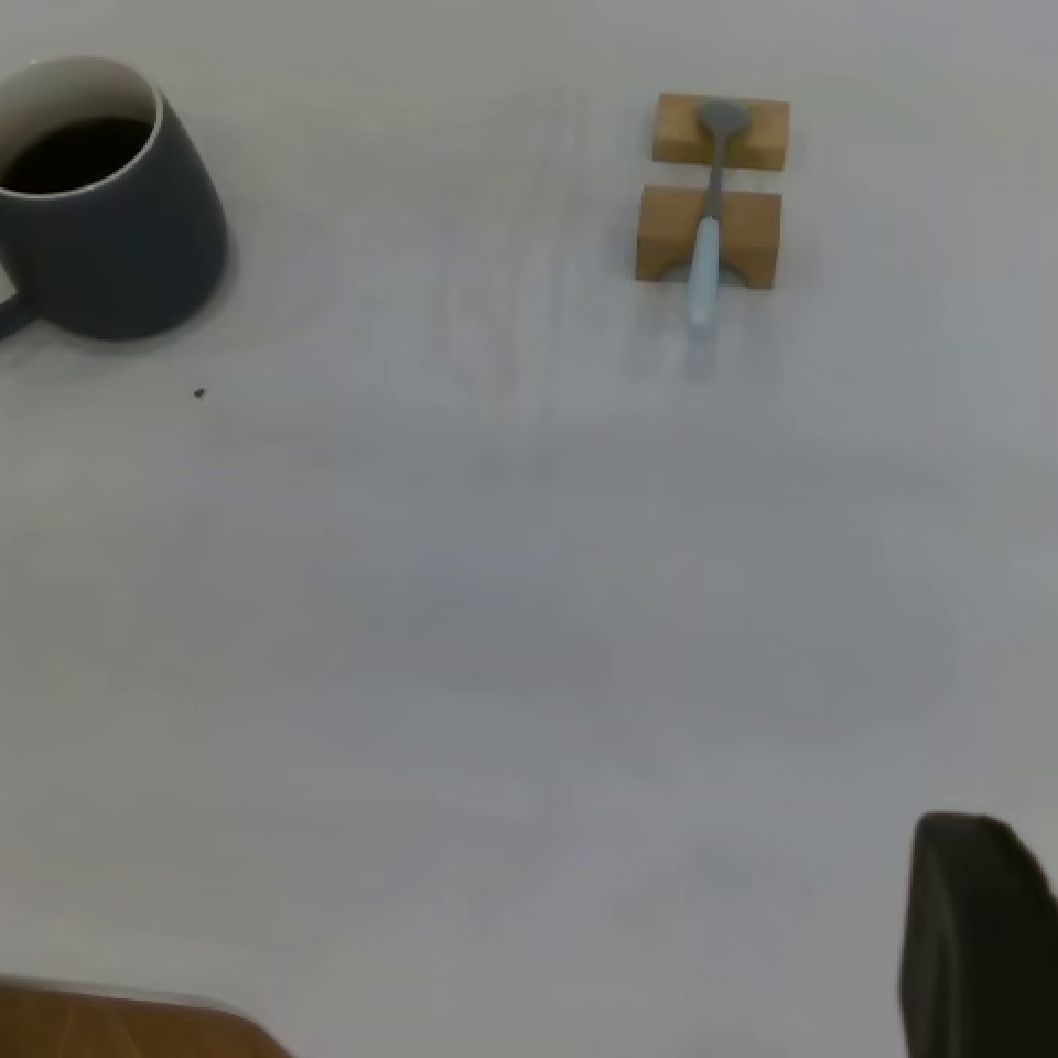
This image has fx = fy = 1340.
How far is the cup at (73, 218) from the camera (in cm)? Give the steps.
Actual size ≈ 10.9 cm
Edges: (66, 58), (78, 333)
Apparent size = √((78 - 66)² + (333 - 58)²) = 275 px
Distance from the camera = focal length × actual size / apparent size = 1340 × 10.9 / 275 = 53.1 cm
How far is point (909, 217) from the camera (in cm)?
59.9
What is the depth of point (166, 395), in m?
0.556
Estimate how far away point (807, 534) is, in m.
0.523
